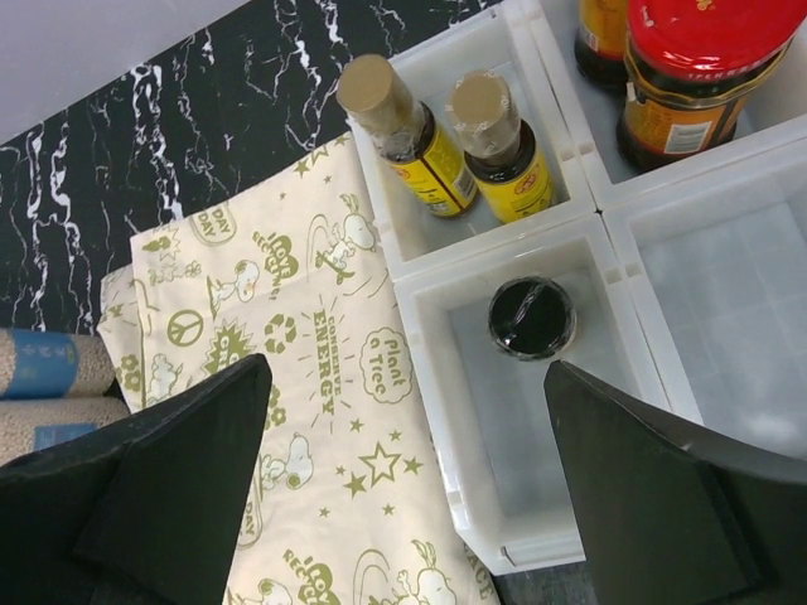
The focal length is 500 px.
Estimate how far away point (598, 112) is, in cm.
33.2
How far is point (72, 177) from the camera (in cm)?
52.0
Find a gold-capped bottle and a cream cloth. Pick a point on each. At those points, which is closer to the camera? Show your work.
Gold-capped bottle: at (373, 95), depth ≈ 22.4 cm
Cream cloth: at (275, 274), depth ≈ 38.6 cm
Comparison: 22.4 < 38.6
Closer to the camera: gold-capped bottle
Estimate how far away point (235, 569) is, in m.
0.342
